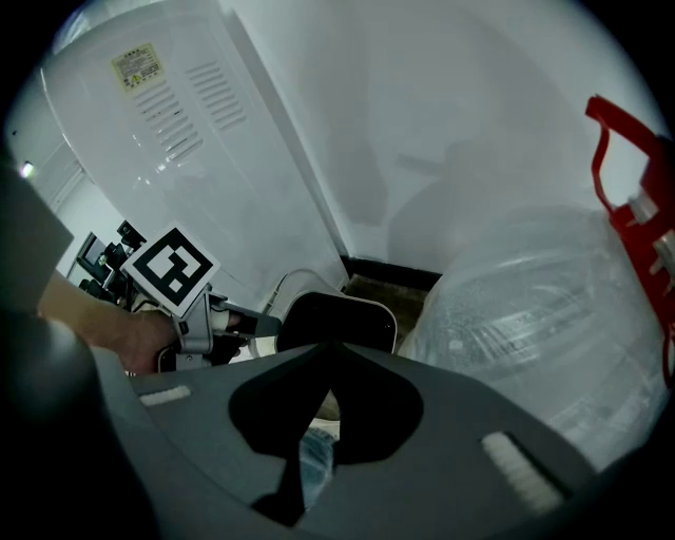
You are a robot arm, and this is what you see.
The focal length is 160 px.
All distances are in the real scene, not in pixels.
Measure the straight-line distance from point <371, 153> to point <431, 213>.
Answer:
about 15.4 cm
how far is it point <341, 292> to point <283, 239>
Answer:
about 30.9 cm
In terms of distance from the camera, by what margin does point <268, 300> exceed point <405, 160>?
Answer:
about 10.0 cm
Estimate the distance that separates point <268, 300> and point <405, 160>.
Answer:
about 36.1 cm
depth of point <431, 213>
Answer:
about 26.6 cm
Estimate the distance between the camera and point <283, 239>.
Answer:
about 30.9 cm
